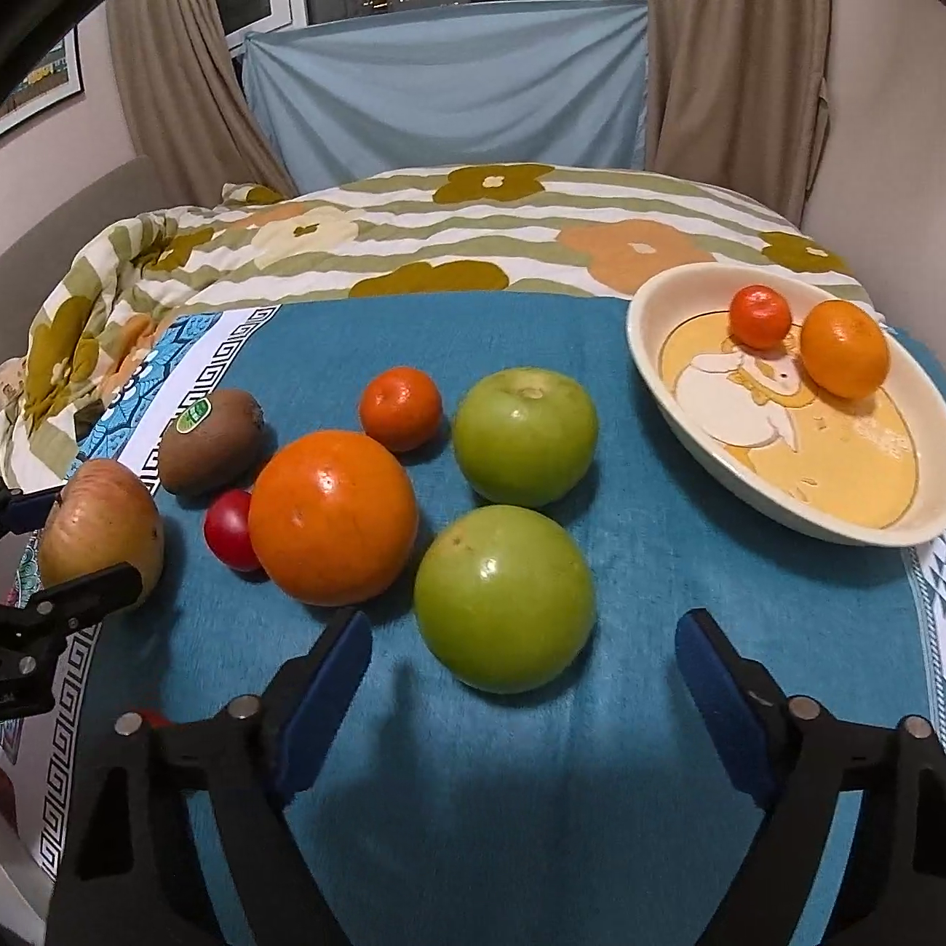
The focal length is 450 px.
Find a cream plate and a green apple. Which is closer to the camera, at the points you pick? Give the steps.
Cream plate: pixel (873, 471), depth ≈ 17.5 cm
Green apple: pixel (505, 602), depth ≈ 10.8 cm
Depths: 10.8 < 17.5
Answer: green apple
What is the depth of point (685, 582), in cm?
15.6
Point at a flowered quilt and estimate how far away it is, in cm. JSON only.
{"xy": [525, 228], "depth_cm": 71.1}
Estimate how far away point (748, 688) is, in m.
0.075
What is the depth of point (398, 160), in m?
1.123
